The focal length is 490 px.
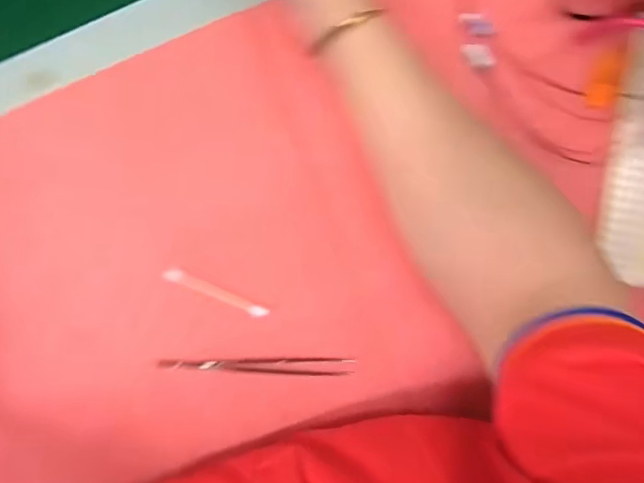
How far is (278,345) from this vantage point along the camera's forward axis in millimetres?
329

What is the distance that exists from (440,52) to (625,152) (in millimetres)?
134

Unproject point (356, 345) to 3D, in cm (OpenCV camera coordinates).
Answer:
(2.3, 7.1, 33.1)

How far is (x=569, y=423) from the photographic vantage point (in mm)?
212

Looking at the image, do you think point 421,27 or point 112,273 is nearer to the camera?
point 421,27

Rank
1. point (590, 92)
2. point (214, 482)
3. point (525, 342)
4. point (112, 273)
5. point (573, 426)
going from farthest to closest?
point (112, 273)
point (590, 92)
point (214, 482)
point (525, 342)
point (573, 426)

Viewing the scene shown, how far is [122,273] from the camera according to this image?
0.34 m

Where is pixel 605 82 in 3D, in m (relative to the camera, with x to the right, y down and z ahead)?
(0.177, -0.100, 0.304)

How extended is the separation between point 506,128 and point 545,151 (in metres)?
0.03

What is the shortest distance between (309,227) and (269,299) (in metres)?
0.06

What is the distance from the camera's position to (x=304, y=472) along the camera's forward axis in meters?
0.26

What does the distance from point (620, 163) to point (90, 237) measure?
35.8cm

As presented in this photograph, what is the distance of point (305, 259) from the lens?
0.33 meters

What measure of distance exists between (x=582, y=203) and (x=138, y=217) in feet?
0.96

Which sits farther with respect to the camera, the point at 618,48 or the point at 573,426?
the point at 618,48

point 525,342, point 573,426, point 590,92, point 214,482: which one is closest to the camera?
point 573,426

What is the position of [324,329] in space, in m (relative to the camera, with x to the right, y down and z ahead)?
(0.002, 0.060, 0.331)

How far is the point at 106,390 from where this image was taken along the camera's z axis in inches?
13.51

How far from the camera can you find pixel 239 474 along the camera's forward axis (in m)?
0.28

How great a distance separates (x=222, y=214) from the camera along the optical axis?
0.33 meters

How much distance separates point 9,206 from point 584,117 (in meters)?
0.39

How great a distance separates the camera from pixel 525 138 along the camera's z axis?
306mm

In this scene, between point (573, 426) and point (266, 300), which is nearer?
point (573, 426)
